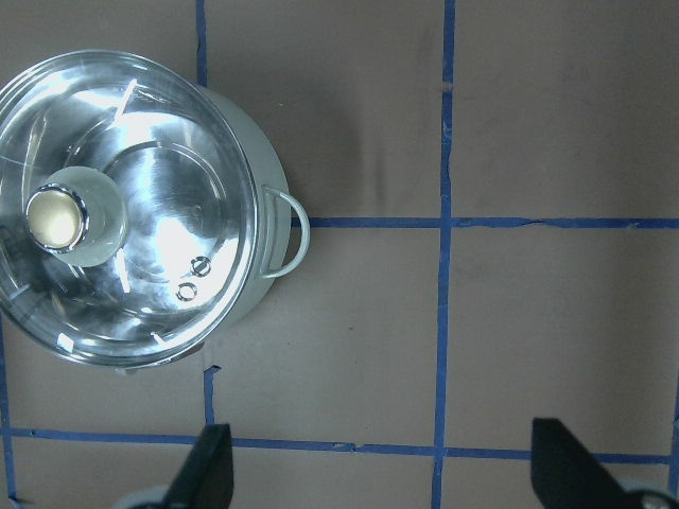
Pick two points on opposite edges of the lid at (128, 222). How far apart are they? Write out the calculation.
Physical size ≈ 24.1 cm
Edge pixels: (128, 54), (128, 366)
Apparent size = 366 − 54 = 312 px
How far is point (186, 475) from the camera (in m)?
0.117
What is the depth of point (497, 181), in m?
0.481
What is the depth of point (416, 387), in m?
0.511
